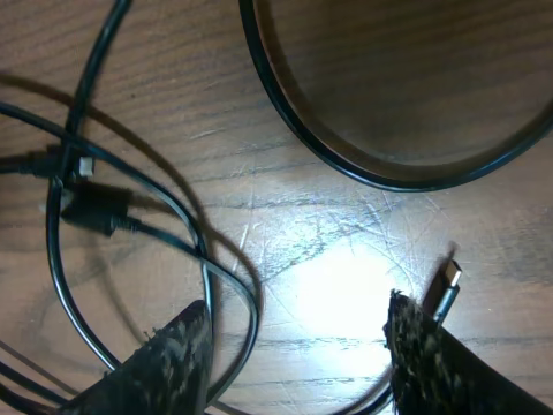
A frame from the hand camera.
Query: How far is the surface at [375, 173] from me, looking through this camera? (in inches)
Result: 5.3 inches
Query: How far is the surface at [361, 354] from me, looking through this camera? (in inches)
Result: 6.2 inches
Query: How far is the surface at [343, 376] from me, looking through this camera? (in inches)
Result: 6.4 inches
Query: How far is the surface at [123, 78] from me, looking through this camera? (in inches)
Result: 5.6 inches
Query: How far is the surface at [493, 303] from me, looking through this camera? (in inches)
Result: 5.5 inches
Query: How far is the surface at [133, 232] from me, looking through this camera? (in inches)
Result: 6.4 inches
